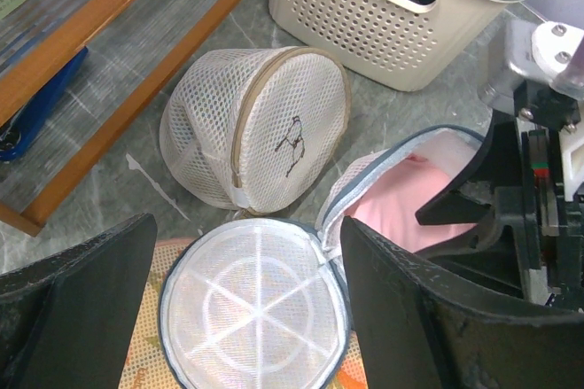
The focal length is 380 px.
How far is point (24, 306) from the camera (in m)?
0.069
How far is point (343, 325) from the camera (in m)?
0.316
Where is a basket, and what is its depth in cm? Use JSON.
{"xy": [393, 17], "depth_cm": 38.6}
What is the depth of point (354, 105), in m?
0.473
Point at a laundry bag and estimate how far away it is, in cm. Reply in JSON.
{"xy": [257, 113], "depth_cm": 28.9}
